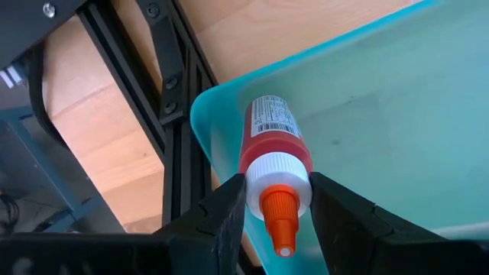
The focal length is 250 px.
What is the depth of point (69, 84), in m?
0.232
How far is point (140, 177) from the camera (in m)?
0.256
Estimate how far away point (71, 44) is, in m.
0.217
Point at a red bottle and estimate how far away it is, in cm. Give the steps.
Pixel: (276, 163)
Opposite edges: (246, 175), (307, 176)
Span in the image = √((307 − 246)² + (176 − 175)²) = 61 px
Physical span ≈ 2.4 cm
Distance from the camera = focal length × physical span ÷ span in the image = 250 × 2.4 ÷ 61 = 9.8 cm
